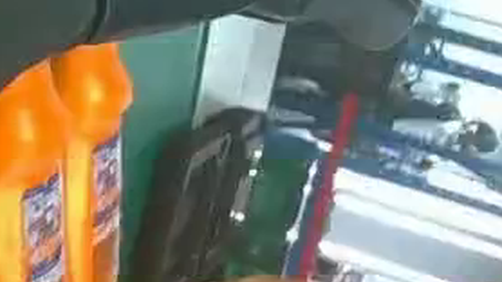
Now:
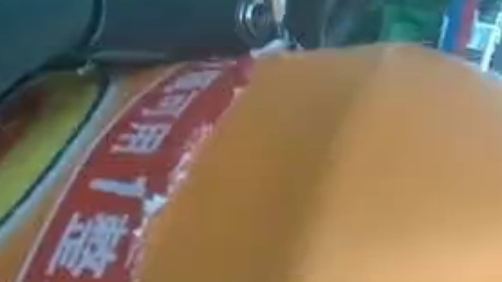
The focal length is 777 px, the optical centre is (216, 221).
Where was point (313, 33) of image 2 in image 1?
out of view
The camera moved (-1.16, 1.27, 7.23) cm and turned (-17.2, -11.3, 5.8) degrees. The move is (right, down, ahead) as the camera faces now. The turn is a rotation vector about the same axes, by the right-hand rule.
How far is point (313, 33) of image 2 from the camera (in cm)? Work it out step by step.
In image 1: out of view, so can't triangulate
Depth ≈ 92.2 cm
